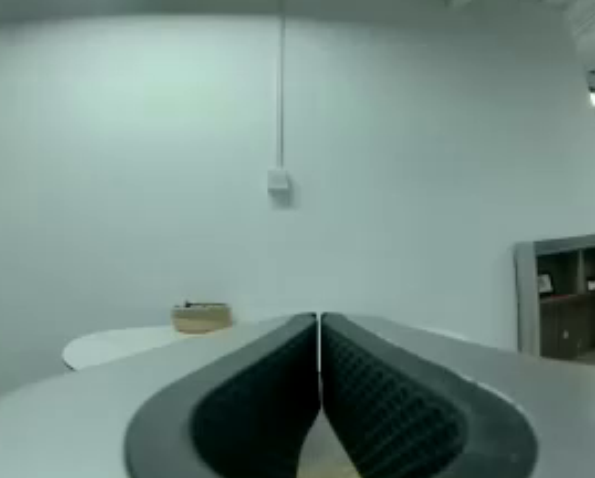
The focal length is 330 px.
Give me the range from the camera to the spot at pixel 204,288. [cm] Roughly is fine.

139cm

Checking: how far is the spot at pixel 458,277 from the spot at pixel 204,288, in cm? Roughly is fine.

111cm

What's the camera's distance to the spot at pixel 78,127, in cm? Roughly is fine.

137cm

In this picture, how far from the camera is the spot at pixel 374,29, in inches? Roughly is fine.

59in

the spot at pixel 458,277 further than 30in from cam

yes

